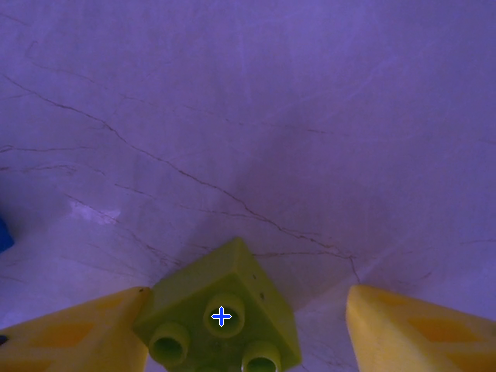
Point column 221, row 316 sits 0.026 m from the gripper's fingertips.
